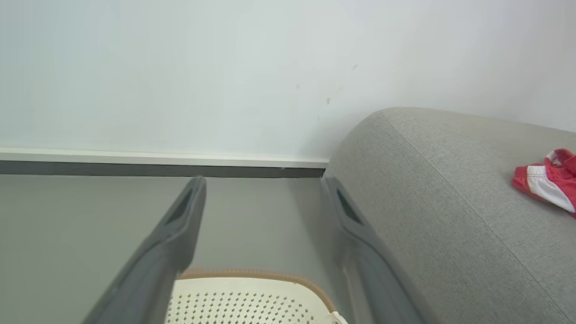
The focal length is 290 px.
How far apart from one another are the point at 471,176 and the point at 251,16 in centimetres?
46.1

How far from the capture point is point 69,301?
422mm

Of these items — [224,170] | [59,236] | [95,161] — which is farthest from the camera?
[224,170]

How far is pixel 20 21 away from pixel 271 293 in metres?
0.59

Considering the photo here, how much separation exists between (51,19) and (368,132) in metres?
0.59

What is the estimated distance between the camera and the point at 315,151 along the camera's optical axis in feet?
2.67

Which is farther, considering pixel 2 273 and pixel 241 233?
pixel 241 233

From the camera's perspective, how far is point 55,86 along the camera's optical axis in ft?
1.59

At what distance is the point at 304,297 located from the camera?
0.45 m

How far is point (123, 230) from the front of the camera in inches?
21.71

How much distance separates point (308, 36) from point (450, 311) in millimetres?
535

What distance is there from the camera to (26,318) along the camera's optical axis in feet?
1.25

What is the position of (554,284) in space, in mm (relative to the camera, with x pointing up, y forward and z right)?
(-147, 345, 319)

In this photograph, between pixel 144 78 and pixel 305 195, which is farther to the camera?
pixel 305 195

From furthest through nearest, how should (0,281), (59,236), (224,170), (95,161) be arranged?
(224,170) > (95,161) > (59,236) > (0,281)

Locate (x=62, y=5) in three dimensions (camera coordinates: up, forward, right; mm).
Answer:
(250, 417, -355)

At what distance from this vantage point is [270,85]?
634mm

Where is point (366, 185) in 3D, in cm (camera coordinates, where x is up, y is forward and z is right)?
(-4.6, 56.2, 15.0)

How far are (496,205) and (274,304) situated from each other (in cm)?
36.8

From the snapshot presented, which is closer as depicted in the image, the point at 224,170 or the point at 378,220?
the point at 378,220

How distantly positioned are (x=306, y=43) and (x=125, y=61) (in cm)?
35.5

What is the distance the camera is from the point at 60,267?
17.93 inches

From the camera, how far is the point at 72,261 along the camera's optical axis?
469mm
